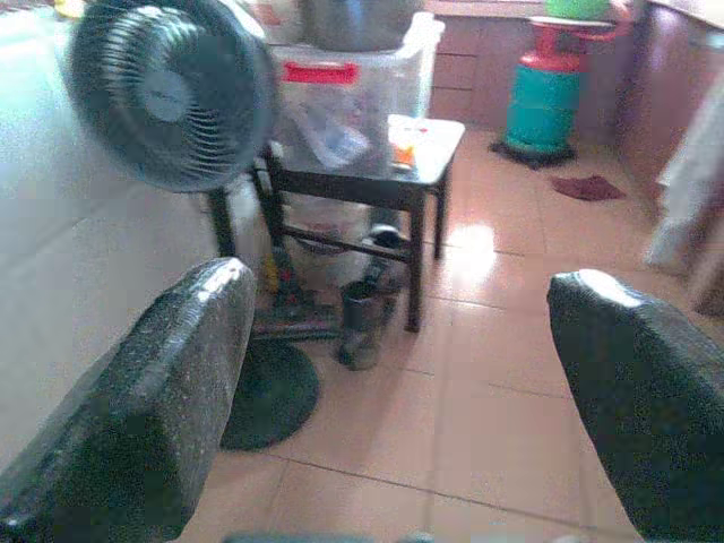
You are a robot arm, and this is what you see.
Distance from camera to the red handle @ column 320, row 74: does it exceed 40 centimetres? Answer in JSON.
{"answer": true}

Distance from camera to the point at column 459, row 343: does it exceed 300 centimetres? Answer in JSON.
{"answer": false}

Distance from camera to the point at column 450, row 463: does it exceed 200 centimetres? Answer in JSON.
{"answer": false}

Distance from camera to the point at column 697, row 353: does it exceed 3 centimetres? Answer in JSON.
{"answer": true}

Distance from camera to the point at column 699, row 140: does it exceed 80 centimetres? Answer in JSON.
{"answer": true}

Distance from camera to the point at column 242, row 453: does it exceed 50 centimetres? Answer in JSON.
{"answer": true}

